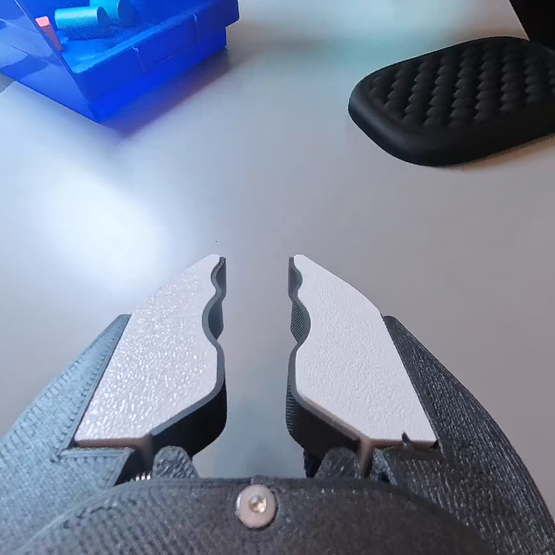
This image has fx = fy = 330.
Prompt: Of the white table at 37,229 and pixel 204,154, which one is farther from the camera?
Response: pixel 204,154

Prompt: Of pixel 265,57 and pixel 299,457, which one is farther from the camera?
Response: pixel 265,57

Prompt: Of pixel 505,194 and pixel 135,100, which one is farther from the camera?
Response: pixel 135,100

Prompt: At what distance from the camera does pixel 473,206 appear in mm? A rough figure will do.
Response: 226 millimeters

